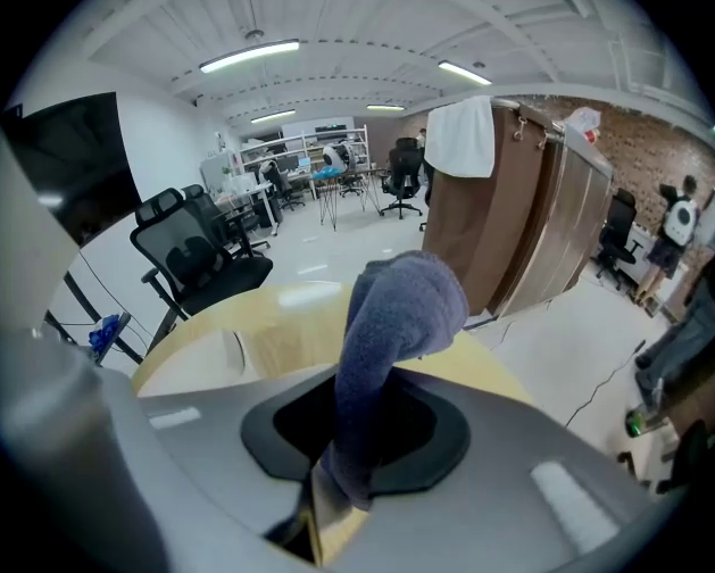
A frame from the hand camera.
So how far away from us is the point at (296, 277) in this picture? Round it. Don't use digits.
one hundred fifty-eight centimetres

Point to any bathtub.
not visible

Depth reading at the cloth @ (399, 314)? Round it. Don't use digits.
eight centimetres

Give the depth of the point at (275, 255) relative to the camera. Round it. Don't use digits.
one hundred ninety-nine centimetres

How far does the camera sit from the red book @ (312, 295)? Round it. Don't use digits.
not visible

